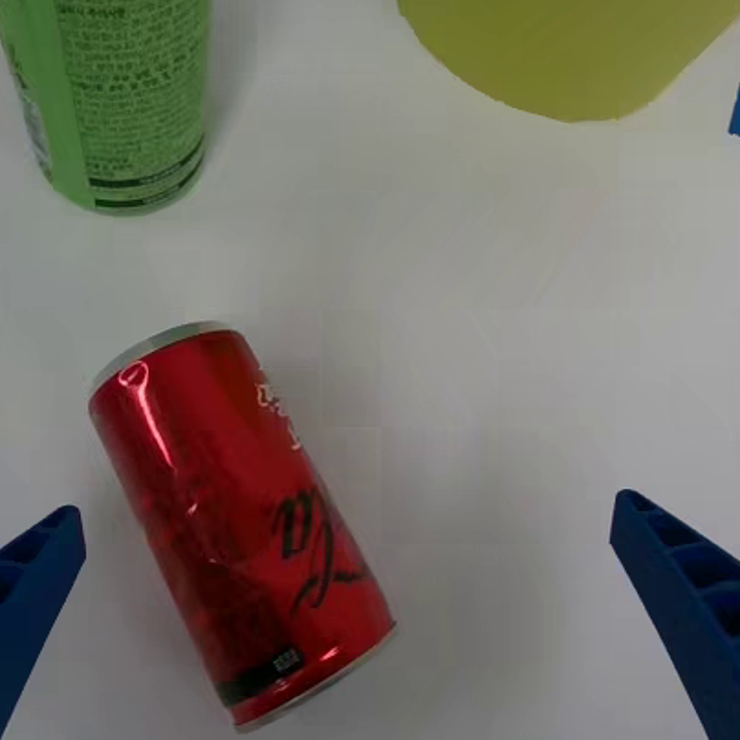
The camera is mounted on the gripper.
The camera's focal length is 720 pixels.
Prompt: is the small red can at pixel (244, 524) over 35 millimeters wide
Response: Yes

Prompt: How far back from the lens is the small red can at pixel (244, 524)?
Response: 189 millimeters

Prompt: Need the small red can at pixel (244, 524)'s length.
Response: 103 millimeters

